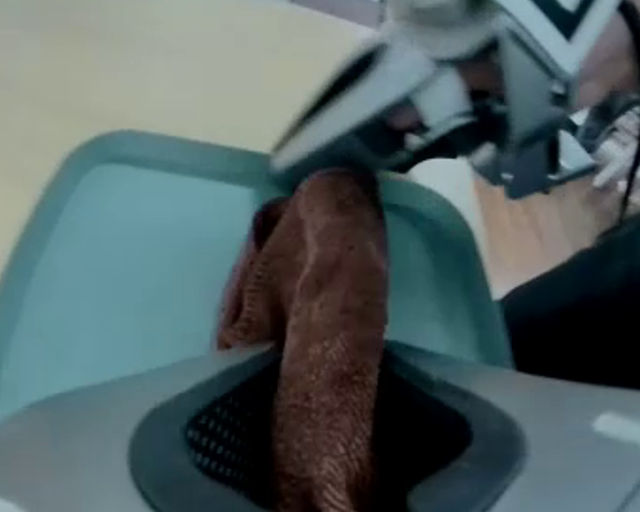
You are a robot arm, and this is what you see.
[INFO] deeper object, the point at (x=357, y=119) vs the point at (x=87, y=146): The point at (x=87, y=146)
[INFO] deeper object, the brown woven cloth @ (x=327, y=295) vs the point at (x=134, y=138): The point at (x=134, y=138)
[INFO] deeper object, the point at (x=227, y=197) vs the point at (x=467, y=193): The point at (x=467, y=193)
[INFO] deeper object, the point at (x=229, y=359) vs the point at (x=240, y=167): The point at (x=240, y=167)
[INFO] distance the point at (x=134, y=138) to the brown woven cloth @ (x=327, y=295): 14.8 cm
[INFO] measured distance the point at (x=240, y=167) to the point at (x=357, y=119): 8.0 cm
